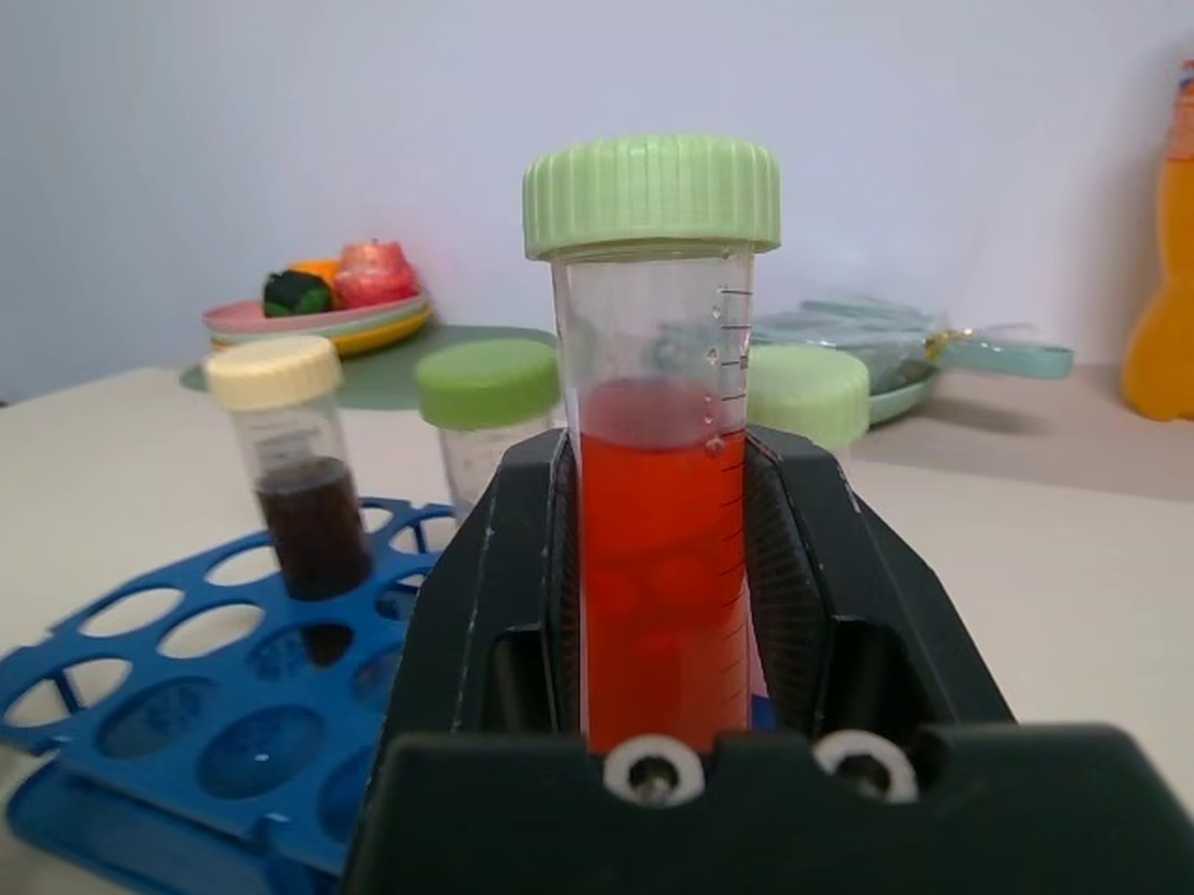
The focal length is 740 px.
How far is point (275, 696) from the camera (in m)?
0.174
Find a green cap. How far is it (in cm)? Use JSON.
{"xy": [655, 207], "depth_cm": 7.7}
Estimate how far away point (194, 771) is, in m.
0.153
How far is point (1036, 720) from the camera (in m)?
0.202
